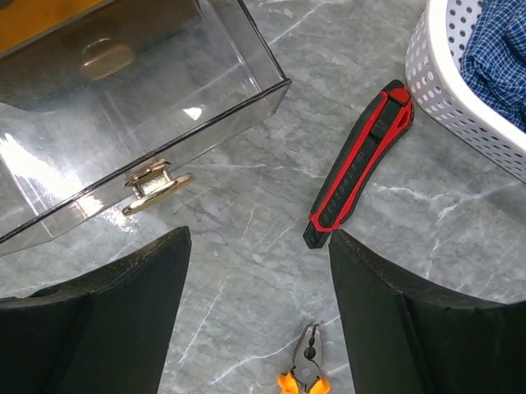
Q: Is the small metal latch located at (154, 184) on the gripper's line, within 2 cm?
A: no
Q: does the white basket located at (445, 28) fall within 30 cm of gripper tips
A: yes
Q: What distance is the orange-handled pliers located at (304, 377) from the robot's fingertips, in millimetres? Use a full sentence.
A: The gap between the jaw tips and the orange-handled pliers located at (304, 377) is about 192 mm.
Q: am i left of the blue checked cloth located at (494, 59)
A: yes
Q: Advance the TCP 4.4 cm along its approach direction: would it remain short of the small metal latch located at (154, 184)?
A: no
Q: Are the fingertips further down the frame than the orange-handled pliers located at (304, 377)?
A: No.
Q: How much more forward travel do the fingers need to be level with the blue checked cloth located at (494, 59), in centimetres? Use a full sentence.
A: To be level with the blue checked cloth located at (494, 59), the gripper must still advance 17.5 cm.
